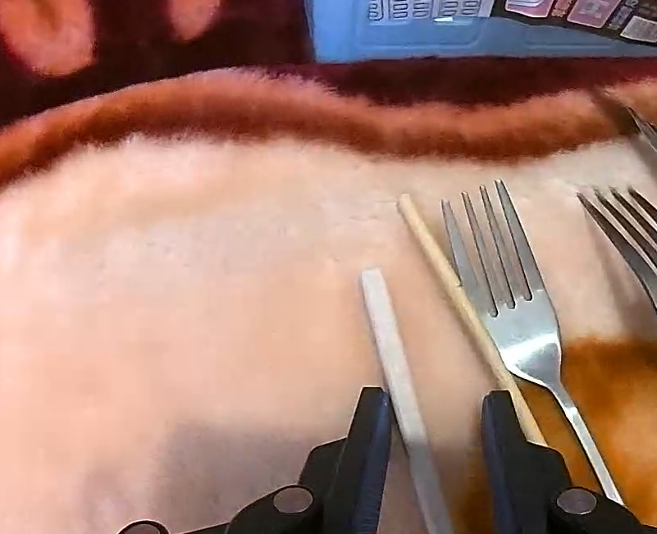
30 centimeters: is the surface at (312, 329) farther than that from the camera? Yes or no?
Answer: no
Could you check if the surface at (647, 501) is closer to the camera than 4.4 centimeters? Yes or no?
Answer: no
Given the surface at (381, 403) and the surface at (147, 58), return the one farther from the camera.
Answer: When the surface at (381, 403) and the surface at (147, 58) are compared by camera distance, the farther is the surface at (147, 58).
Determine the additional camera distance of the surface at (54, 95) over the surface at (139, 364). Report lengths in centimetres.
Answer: The depth offset of the surface at (54, 95) relative to the surface at (139, 364) is 3.8 centimeters.
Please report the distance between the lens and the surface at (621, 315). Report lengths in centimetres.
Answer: The camera is separated from the surface at (621, 315) by 12.9 centimeters.
